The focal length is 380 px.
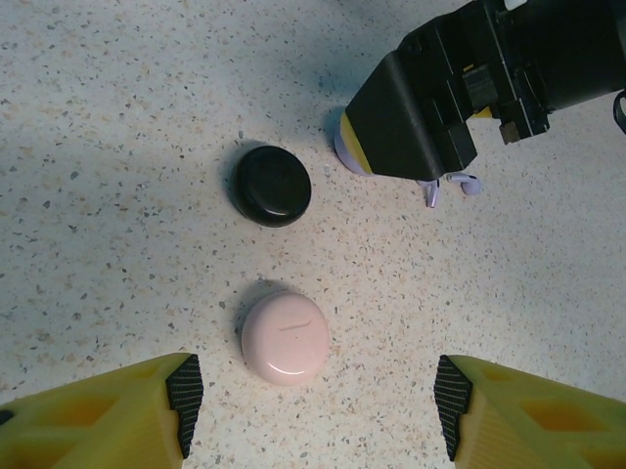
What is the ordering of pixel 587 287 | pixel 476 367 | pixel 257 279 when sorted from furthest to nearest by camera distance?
pixel 587 287 → pixel 257 279 → pixel 476 367

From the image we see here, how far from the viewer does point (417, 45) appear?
6.29 inches

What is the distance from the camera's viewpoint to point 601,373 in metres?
0.38

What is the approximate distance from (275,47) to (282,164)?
10.4 centimetres

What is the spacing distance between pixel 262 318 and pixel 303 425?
2.67 inches

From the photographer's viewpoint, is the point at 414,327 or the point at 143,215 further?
the point at 414,327

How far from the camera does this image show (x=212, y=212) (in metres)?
0.21

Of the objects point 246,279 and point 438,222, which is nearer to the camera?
point 246,279

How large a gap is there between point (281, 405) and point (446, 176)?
0.768 feet

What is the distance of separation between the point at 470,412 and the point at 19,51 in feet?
0.79

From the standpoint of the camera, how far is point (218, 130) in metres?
0.23

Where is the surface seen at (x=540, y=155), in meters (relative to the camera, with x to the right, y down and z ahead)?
(0.262, -0.090, 0.434)

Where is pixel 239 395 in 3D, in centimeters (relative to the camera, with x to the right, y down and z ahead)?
(-3.8, 8.4, 19.7)

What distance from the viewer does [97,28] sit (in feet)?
0.68

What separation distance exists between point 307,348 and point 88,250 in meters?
0.12

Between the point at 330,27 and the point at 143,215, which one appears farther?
the point at 330,27

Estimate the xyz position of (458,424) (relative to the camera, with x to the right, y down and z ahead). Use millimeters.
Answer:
(27, 35, 70)

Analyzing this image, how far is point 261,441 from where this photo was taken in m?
0.20

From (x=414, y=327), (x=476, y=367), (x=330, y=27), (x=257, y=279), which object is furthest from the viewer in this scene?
(x=330, y=27)

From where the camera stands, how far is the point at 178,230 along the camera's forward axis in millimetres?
203

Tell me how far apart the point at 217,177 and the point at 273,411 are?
0.13 metres

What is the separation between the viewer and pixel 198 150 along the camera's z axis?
220 mm

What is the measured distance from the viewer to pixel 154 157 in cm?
20.6
